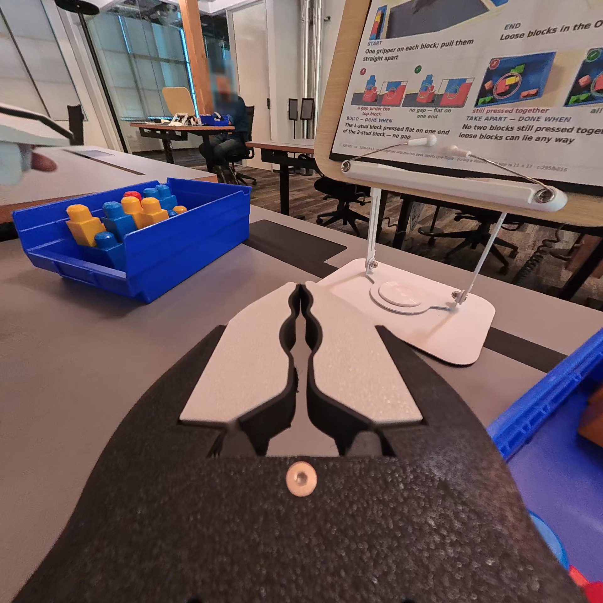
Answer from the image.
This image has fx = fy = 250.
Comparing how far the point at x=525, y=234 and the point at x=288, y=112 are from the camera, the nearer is the point at x=525, y=234.
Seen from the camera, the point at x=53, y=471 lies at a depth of 18.5 centimeters.
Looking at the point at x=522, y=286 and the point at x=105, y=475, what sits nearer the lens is the point at x=105, y=475.
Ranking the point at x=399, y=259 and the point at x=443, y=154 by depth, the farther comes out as the point at x=399, y=259.
